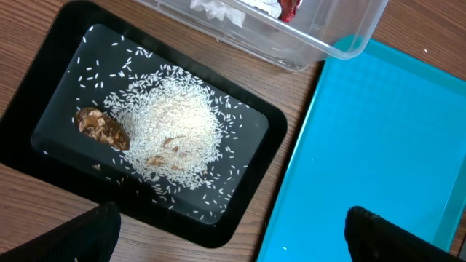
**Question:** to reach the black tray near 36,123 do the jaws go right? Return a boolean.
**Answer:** false

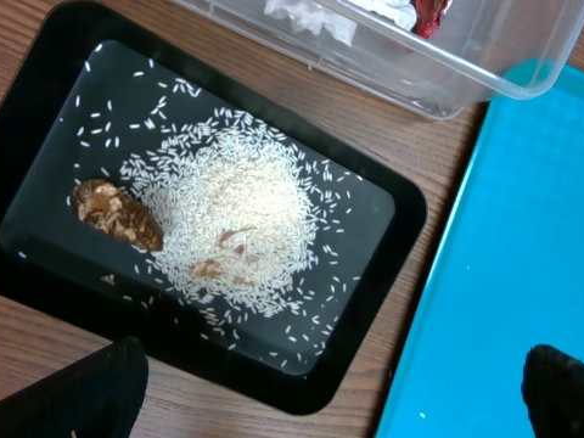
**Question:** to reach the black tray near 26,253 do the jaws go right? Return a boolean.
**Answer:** false

